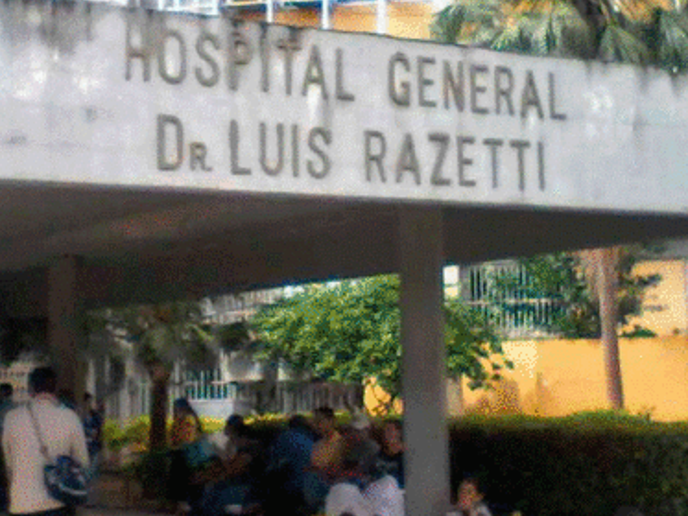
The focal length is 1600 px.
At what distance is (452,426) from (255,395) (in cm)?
1602

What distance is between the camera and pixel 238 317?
110 ft

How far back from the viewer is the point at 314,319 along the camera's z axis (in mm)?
25786

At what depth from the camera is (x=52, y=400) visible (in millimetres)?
10223

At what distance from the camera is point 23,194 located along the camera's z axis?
457 inches

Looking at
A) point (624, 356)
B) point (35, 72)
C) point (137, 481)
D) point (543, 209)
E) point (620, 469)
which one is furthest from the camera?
point (624, 356)

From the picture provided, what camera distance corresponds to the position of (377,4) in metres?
32.2

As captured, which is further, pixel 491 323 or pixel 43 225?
pixel 491 323

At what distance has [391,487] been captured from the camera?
47.7ft

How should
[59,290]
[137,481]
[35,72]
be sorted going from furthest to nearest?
[137,481] > [59,290] > [35,72]

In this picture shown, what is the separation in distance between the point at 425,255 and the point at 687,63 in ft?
33.9

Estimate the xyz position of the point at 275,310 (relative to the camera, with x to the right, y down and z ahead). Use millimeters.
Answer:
(-1148, 885, 27070)

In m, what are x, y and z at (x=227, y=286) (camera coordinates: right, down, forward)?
(-1.47, 0.36, 20.43)

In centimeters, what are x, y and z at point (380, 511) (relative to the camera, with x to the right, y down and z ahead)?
(33, 228, 1446)

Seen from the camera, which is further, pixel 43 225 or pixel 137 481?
pixel 137 481

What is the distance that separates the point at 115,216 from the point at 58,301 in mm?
4567

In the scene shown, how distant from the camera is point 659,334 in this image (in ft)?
103

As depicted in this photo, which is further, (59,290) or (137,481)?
(137,481)

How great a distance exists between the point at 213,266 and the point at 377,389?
11297 millimetres

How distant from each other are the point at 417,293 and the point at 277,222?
185 cm

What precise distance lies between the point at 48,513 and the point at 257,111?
2870 millimetres

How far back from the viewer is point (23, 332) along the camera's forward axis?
26.1 m

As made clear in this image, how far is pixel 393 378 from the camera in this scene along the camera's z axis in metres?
25.7
